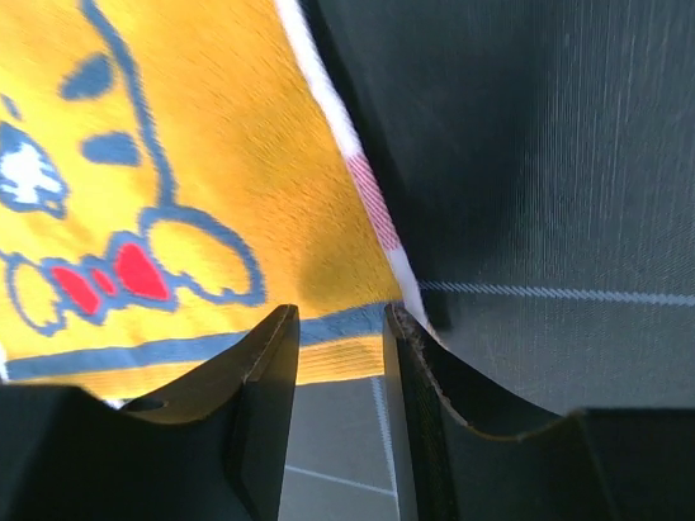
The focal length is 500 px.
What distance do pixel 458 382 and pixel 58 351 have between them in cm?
23.2

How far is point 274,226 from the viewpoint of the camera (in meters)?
0.158

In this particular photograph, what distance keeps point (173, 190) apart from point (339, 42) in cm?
7.5

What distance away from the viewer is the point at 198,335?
19.9cm

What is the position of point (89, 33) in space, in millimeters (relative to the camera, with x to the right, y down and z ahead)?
(-77, -68, 147)

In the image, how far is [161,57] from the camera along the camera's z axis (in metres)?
0.142

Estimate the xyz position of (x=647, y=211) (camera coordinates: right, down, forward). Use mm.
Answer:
(72, -12, 118)

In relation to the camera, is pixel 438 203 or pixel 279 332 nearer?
pixel 279 332

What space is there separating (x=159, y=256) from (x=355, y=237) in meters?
0.079

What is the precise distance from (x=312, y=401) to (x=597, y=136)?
14.4 cm

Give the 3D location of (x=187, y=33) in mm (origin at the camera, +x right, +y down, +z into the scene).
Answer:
(-45, -63, 137)

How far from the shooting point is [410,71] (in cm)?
12.3

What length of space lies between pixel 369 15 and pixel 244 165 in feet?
0.185

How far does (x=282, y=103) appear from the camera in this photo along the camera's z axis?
0.137 m

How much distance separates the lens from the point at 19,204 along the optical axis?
19.5 centimetres

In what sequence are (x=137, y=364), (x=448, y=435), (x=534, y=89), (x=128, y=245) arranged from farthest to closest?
(x=137, y=364) → (x=128, y=245) → (x=534, y=89) → (x=448, y=435)

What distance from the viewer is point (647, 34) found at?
0.101 m

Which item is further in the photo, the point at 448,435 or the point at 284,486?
the point at 284,486

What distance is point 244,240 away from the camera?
16.5cm

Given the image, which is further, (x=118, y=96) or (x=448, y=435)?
(x=118, y=96)

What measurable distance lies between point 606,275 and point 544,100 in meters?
0.049

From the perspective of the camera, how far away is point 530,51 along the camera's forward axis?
4.37 inches

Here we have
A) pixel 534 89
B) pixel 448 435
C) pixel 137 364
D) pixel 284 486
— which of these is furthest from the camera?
pixel 284 486
